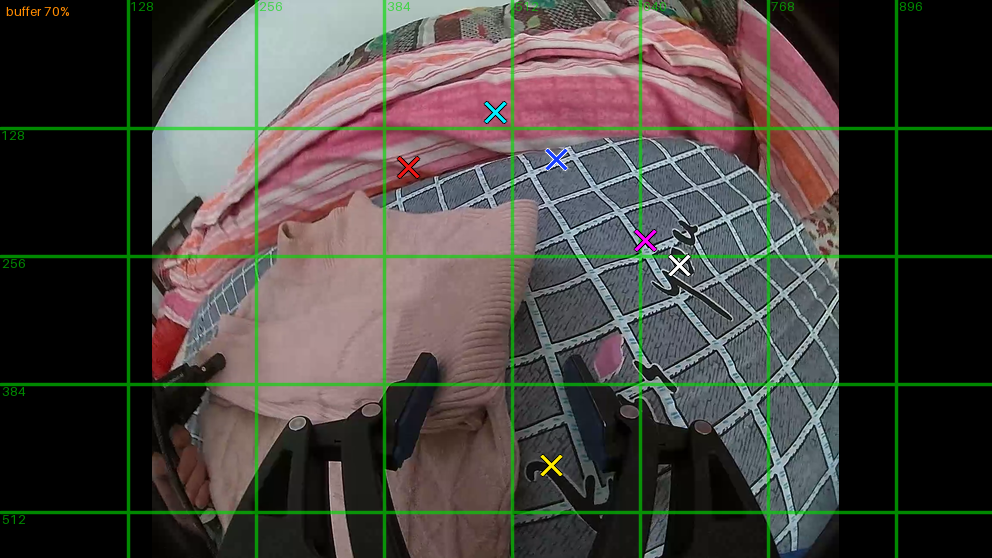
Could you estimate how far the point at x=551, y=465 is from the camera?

~8.8 cm

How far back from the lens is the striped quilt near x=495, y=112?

~22.1 cm

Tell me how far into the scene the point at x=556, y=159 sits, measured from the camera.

~21.4 cm

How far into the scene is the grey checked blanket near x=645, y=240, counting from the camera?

~16.0 cm

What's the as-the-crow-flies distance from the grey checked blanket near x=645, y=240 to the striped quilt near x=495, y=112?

~18.8 cm

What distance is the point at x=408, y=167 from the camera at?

~26.2 cm

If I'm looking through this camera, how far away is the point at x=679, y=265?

~14.4 cm

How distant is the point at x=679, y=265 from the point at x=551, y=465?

~14.1 cm

